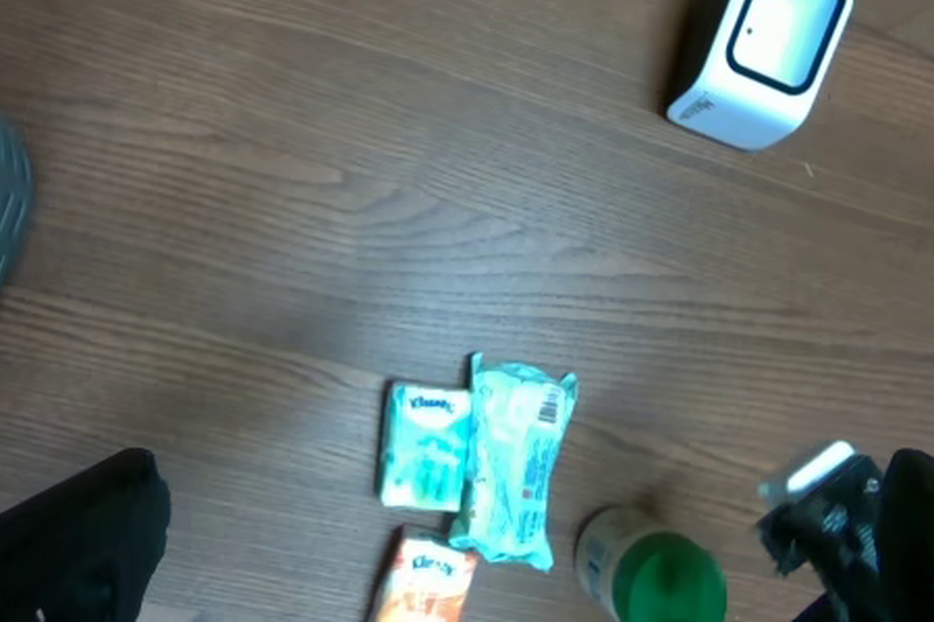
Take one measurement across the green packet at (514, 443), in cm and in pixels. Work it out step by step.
Real size ≈ 12.4 cm
Endpoints: (498, 560), (526, 365)
Apparent size = √((526 − 498)² + (560 − 365)²) = 197 px
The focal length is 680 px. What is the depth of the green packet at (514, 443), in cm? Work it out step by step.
Distance = focal length × real size ÷ apparent size = 680 × 12.4 ÷ 197 = 42.8 cm
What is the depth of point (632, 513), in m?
0.46
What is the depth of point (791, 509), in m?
0.28
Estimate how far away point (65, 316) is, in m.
0.40
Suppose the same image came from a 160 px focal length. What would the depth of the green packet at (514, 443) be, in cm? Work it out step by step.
Distance = focal length × real size ÷ apparent size = 160 × 12.4 ÷ 197 = 10.1 cm
